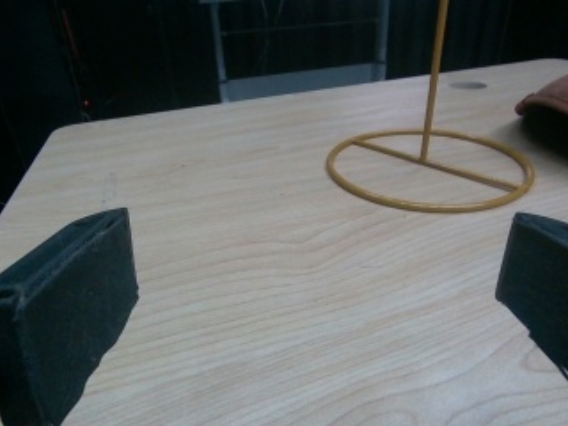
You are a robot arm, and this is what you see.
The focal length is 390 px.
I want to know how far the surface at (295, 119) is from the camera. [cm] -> 45.7 cm
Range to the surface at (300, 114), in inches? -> 18.7 in
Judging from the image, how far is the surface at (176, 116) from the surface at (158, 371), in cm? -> 40.4 cm
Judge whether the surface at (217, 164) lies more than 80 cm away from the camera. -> no
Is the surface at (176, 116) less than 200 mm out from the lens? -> no
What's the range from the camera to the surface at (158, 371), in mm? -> 162 mm
